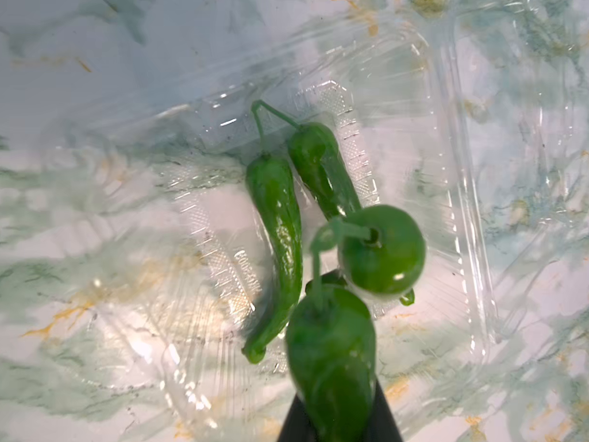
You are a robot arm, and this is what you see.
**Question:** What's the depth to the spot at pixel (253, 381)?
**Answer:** about 18.9 cm

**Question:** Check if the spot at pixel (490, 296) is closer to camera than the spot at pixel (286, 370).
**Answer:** no

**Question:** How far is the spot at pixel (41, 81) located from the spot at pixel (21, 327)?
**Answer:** about 9.4 cm

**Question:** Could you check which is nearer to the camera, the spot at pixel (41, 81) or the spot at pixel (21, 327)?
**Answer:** the spot at pixel (41, 81)

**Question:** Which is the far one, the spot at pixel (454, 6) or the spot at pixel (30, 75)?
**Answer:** the spot at pixel (454, 6)

